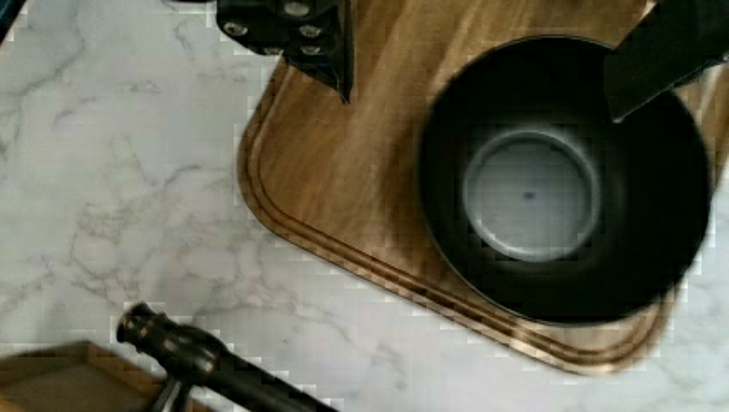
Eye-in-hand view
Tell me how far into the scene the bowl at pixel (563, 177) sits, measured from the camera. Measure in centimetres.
Seen from the camera, the bowl at pixel (563, 177) lies at a depth of 36.5 centimetres.
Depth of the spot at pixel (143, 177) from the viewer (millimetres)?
The distance from the camera to the spot at pixel (143, 177) is 386 millimetres.
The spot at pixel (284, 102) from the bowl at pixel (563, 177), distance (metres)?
The distance from the spot at pixel (284, 102) to the bowl at pixel (563, 177) is 0.201 metres.
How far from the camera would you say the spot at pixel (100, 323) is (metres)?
From the lens, the spot at pixel (100, 323) is about 0.371 metres away.
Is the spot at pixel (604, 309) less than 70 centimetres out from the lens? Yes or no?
yes
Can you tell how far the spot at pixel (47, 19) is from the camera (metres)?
Relative to the camera, the spot at pixel (47, 19) sits at a depth of 0.406 metres.
